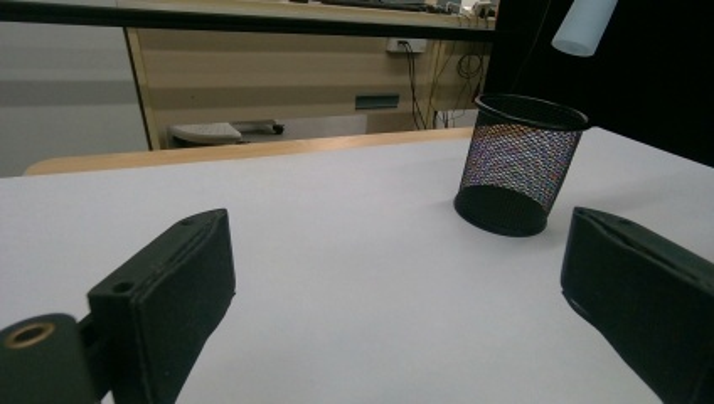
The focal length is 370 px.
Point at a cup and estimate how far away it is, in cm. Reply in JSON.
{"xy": [529, 130], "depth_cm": 26.0}
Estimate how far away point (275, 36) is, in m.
1.30
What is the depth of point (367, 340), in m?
0.20
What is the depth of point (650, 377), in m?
0.07
